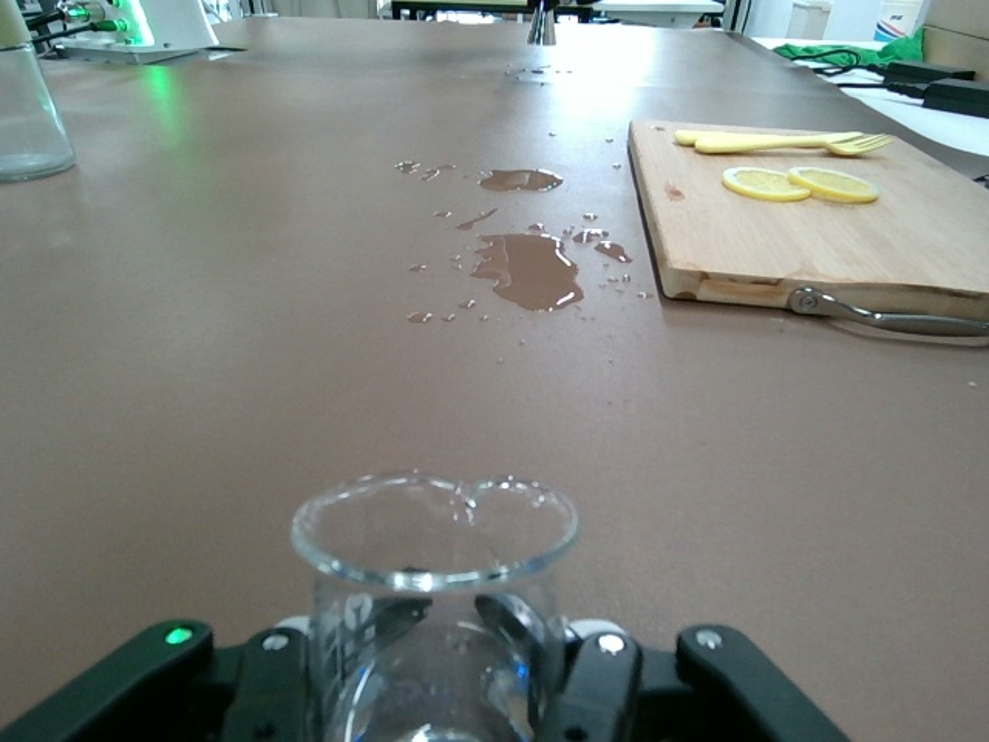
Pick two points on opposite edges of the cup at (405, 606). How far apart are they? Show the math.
Actual size ≈ 6.3 cm
Endpoints: (314, 606), (557, 606)
Apparent size = 557 - 314 = 243 px
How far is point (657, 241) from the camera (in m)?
0.34
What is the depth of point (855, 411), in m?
0.23
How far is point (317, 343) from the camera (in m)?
0.26
